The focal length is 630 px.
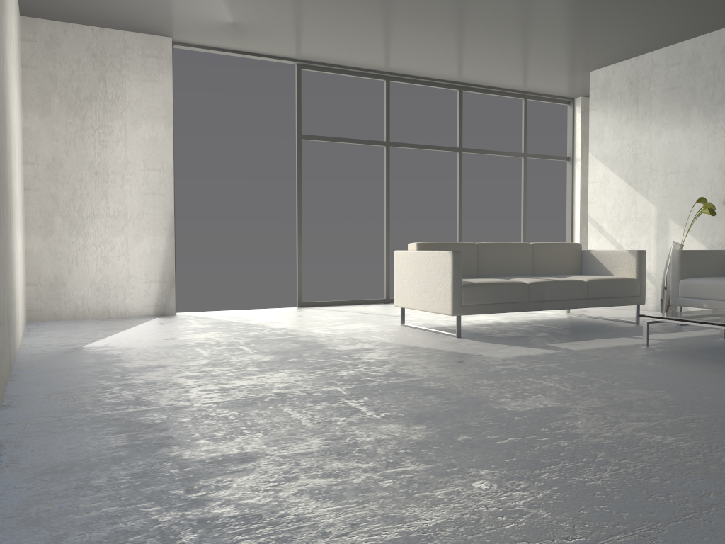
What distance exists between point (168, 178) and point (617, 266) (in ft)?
13.0

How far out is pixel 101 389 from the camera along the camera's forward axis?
8.91 ft

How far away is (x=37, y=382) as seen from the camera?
2860mm

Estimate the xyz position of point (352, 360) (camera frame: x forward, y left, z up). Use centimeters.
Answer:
(343, 6, -48)

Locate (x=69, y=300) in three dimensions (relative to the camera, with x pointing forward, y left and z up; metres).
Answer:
(5.33, 2.49, -0.24)

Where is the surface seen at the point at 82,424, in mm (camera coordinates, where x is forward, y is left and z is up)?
(2180, 972, -530)

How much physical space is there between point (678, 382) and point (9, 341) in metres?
3.13

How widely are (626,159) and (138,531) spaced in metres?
6.14

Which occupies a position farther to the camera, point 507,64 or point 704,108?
point 507,64

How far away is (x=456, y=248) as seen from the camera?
493cm

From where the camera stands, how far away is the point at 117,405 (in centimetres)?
245

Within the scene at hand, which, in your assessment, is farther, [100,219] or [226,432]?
[100,219]

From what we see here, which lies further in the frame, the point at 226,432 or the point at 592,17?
the point at 592,17

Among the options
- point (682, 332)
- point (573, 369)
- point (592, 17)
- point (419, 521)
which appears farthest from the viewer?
point (592, 17)

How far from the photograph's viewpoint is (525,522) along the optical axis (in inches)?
55.1

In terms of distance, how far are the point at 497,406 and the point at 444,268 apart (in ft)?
6.36

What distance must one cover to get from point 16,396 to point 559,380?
2357 mm

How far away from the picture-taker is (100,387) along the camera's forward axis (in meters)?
2.77

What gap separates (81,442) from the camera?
198 centimetres

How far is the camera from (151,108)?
5576mm

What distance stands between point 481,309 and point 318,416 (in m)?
2.28

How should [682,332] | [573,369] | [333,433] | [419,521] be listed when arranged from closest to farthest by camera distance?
[419,521]
[333,433]
[573,369]
[682,332]

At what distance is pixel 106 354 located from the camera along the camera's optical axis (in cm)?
362
